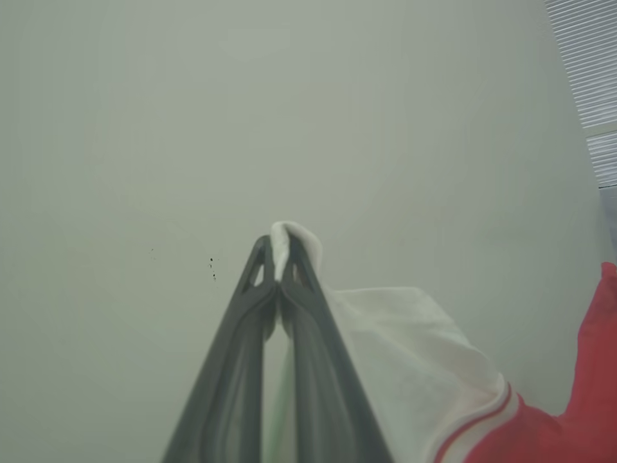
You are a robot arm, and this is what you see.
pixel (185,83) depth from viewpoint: 51 cm
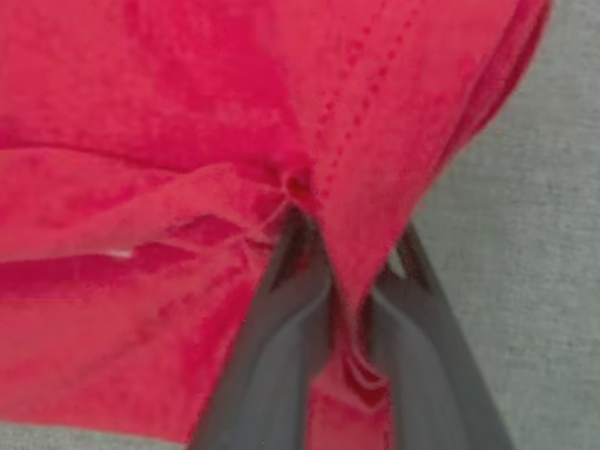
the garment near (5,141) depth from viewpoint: 14 cm
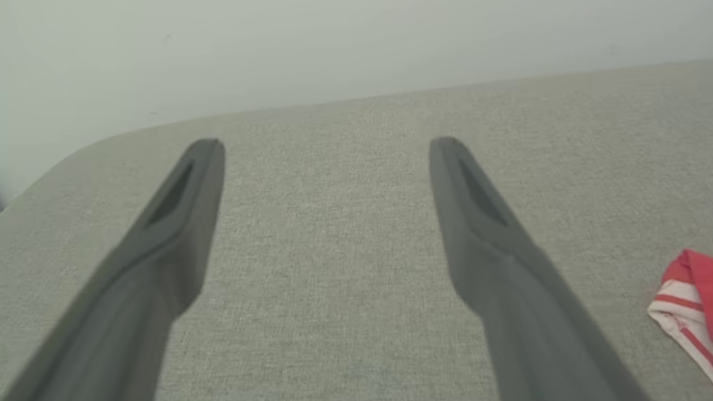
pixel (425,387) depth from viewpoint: 25 cm
